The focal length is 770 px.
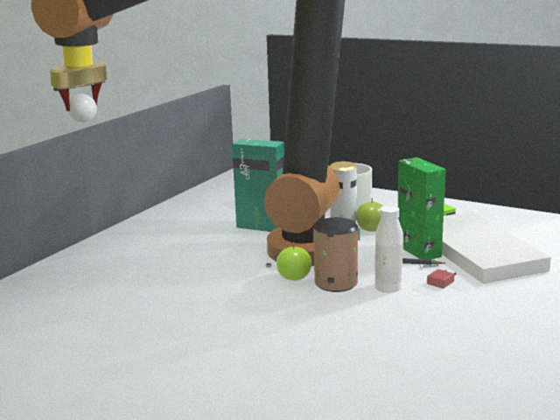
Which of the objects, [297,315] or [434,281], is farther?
[434,281]

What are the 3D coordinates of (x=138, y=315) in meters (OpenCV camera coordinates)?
(-0.227, 0.169, 1.239)

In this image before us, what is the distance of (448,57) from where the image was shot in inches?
72.49

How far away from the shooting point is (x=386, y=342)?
1.134 m

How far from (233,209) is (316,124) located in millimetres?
432

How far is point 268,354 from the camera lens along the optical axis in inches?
43.73

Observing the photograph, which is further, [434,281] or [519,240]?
[519,240]

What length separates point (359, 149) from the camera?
203.7 centimetres

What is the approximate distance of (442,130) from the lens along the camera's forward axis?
1906mm

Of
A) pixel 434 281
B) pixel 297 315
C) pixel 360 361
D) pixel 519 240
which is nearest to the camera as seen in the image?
pixel 360 361

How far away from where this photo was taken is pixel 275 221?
139.6 centimetres

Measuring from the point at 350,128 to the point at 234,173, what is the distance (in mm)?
570

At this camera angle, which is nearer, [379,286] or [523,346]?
[523,346]

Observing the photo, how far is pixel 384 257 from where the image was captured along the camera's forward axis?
1.268 metres

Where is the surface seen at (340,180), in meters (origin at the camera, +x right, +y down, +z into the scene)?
(0.119, -0.058, 1.516)

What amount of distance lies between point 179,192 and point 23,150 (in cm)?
48.6

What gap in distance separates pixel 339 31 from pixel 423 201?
13.13 inches

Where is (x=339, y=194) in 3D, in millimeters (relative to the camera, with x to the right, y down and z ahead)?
(118, -30, 1526)

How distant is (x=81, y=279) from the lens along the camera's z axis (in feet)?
4.514

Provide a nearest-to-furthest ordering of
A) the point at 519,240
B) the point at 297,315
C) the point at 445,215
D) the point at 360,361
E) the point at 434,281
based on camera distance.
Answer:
the point at 360,361, the point at 297,315, the point at 434,281, the point at 519,240, the point at 445,215

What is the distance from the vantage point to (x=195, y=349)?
1131 mm

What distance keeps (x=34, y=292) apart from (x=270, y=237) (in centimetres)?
43.1

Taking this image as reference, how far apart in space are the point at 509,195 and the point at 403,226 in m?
0.541
